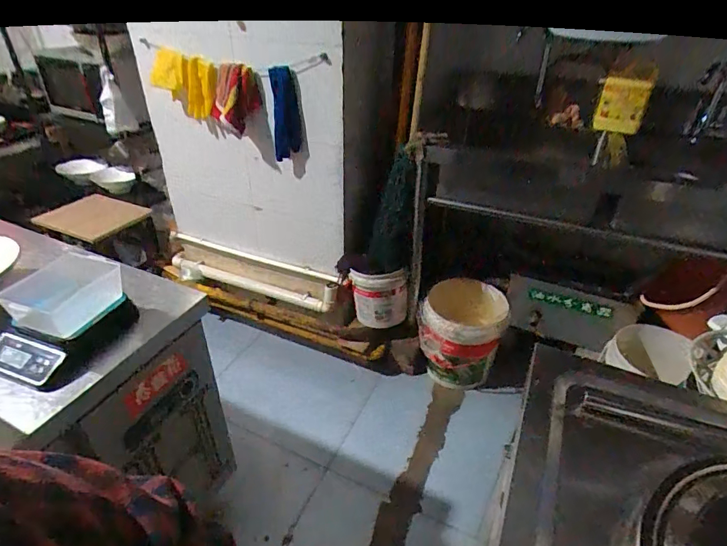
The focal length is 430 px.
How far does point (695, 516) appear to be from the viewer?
1.610 feet

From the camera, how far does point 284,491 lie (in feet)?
4.425

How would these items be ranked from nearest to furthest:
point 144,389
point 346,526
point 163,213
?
point 144,389, point 346,526, point 163,213

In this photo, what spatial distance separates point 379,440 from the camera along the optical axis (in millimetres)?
1495

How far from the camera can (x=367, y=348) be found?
1.675 meters

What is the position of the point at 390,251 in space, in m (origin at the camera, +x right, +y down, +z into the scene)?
(0.092, -0.073, 1.466)

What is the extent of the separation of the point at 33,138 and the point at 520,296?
7.459 ft

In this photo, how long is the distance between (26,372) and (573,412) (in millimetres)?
888

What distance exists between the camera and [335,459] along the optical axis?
145.1cm

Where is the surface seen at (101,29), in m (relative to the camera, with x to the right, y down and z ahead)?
(-1.005, -0.933, 1.662)

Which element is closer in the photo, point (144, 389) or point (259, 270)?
point (144, 389)

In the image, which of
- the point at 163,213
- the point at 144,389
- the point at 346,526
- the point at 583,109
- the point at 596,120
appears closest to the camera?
the point at 144,389

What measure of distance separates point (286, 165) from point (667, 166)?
3.917ft

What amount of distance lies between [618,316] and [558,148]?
636 mm

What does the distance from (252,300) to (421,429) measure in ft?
2.788

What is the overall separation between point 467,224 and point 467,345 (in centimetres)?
42.2

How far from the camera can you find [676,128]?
51.85 inches

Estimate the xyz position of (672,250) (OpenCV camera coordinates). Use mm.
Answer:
(943, -67, 1323)

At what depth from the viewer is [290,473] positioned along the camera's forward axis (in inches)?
54.84

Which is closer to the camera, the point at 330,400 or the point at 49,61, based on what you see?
the point at 330,400

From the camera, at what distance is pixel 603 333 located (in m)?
1.498

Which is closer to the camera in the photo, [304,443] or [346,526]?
[346,526]

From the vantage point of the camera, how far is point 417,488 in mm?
1370
